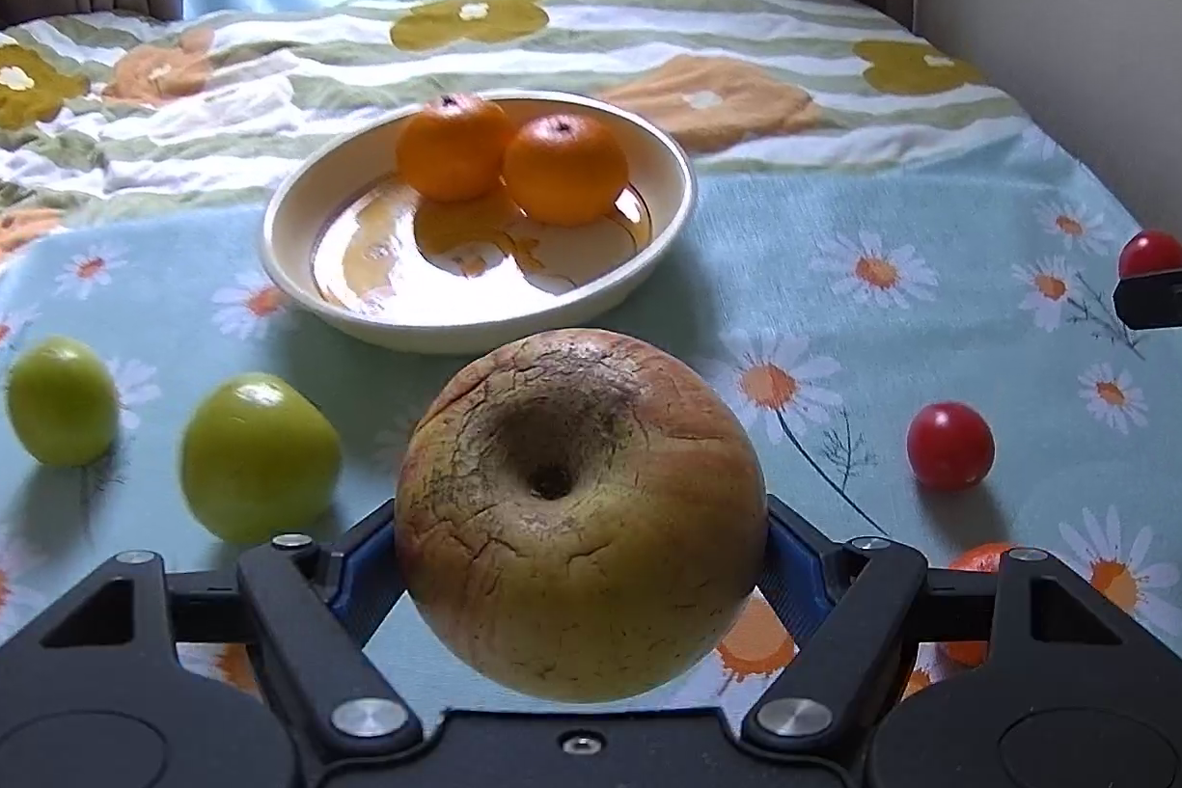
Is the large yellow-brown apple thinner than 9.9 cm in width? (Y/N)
Y
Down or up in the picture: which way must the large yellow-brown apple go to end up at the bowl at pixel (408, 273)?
up
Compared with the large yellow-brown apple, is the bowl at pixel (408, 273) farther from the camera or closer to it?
farther
